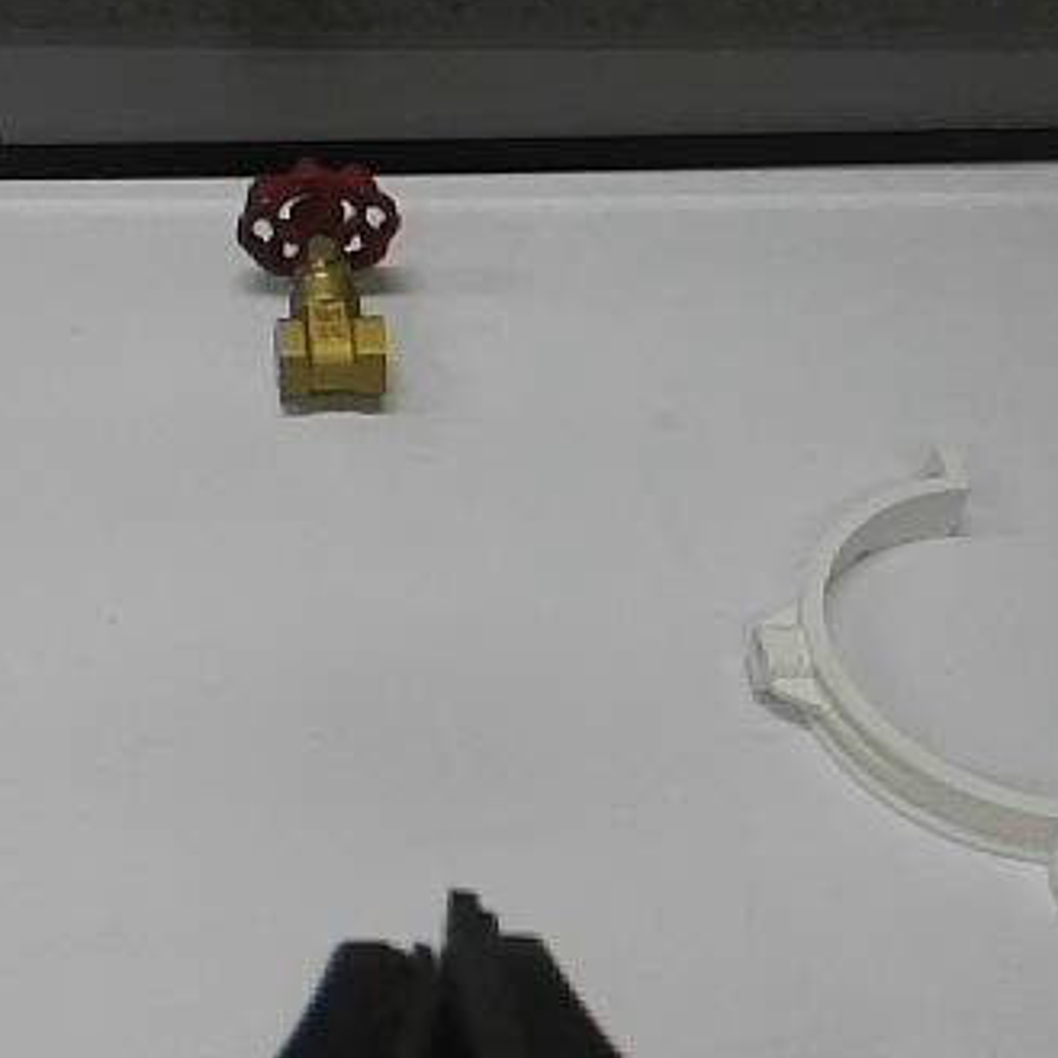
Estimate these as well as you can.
is the brass fitting less than 1 cm across
Return a boolean.
=> False
what sideways direction should the brass fitting move in to be centred in the image horizontally?
=> Right
